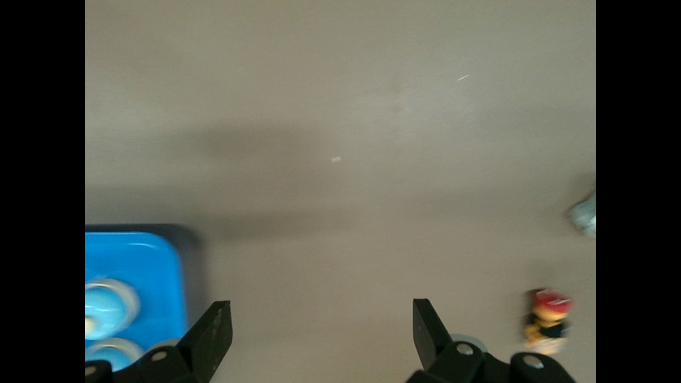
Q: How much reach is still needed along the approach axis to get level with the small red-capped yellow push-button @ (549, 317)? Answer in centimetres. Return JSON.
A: {"value_cm": 20.1}
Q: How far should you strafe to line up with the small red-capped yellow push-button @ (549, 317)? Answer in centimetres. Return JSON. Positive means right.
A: {"right_cm": 27.0}
